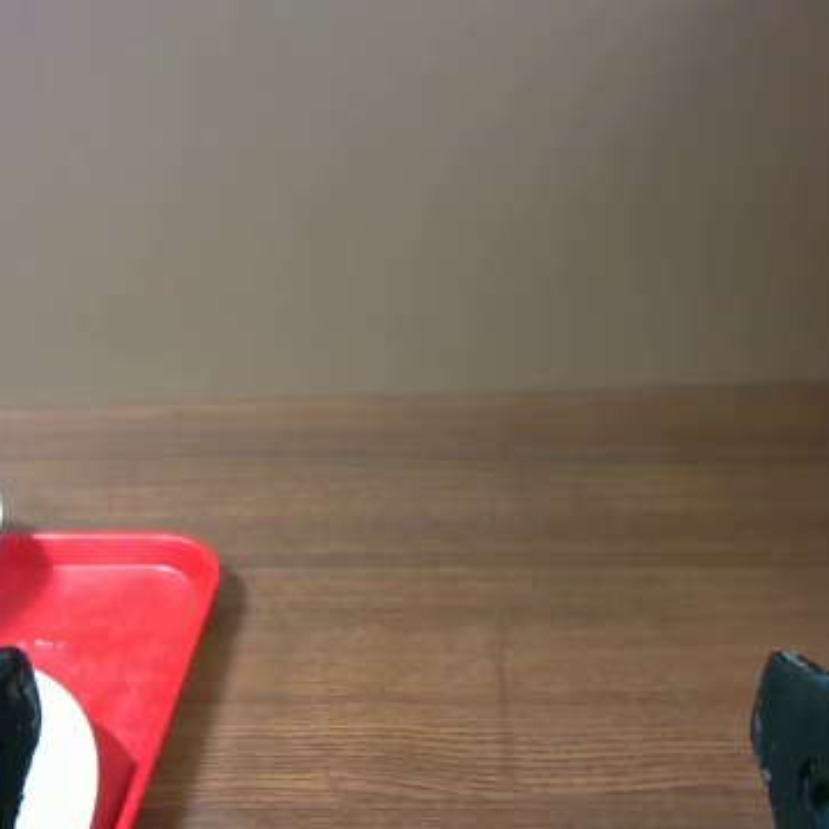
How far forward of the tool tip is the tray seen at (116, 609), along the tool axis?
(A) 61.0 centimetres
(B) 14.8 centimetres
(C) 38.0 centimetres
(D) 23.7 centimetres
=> (D) 23.7 centimetres
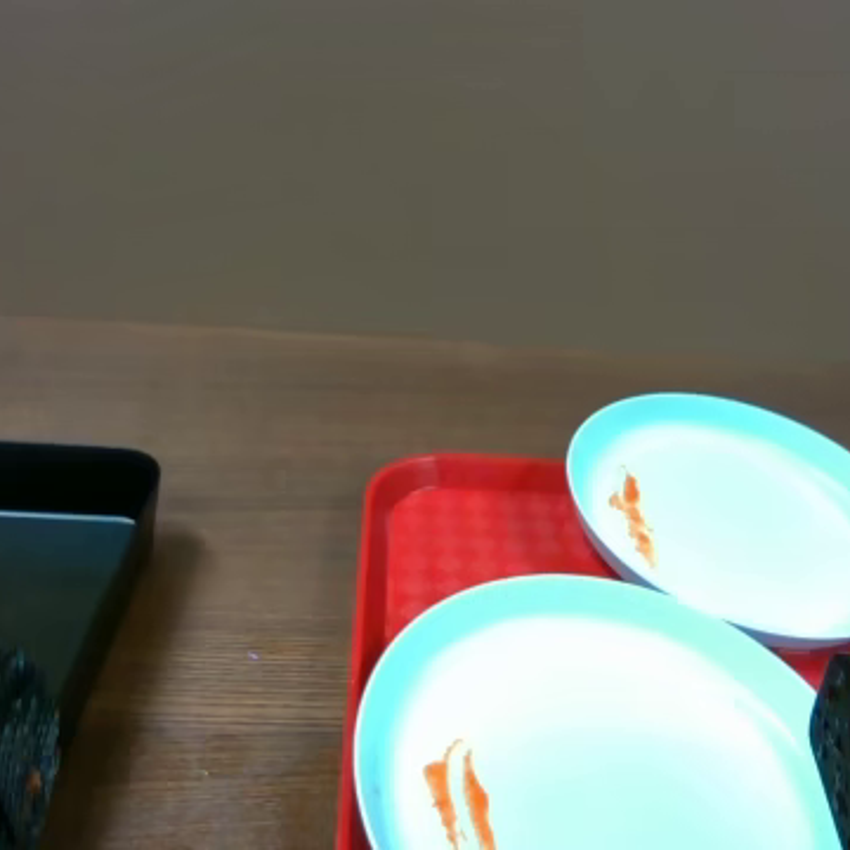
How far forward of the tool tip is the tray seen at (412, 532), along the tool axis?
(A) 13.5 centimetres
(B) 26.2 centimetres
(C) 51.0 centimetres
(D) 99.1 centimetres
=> (B) 26.2 centimetres
